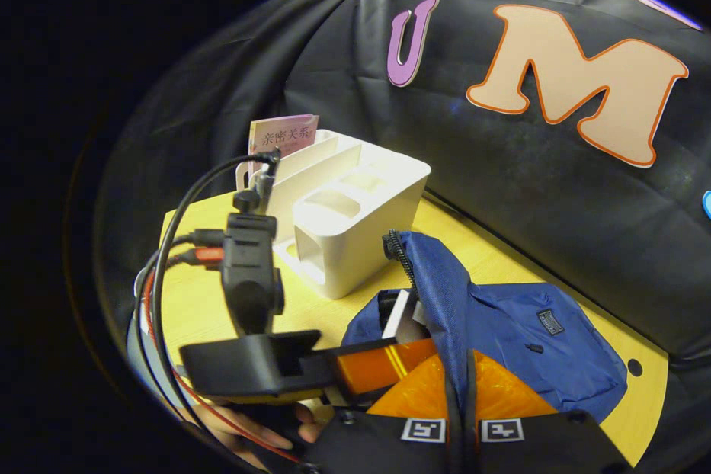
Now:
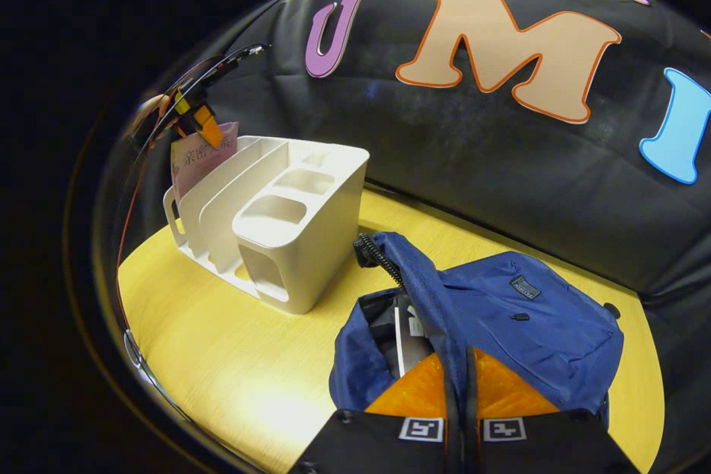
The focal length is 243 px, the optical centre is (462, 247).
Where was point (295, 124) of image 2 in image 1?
[373, 128]
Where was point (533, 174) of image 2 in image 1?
[589, 214]
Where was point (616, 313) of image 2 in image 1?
[638, 370]
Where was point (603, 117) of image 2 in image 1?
[669, 163]
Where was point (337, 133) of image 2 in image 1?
[409, 144]
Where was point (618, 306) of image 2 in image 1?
[643, 364]
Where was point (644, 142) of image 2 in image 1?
[708, 195]
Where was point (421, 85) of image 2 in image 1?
[489, 109]
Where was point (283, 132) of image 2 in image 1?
[361, 133]
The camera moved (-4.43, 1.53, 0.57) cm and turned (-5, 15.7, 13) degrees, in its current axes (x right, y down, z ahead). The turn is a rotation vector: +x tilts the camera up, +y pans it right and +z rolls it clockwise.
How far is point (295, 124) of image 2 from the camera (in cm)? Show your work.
Match in image 1: (373, 128)
Lens distortion: too large to triangulate
Depth by eye: about 44.9 cm
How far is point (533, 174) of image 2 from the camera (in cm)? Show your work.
Match in image 1: (589, 214)
Lens distortion: too large to triangulate
Depth by eye: about 44.6 cm
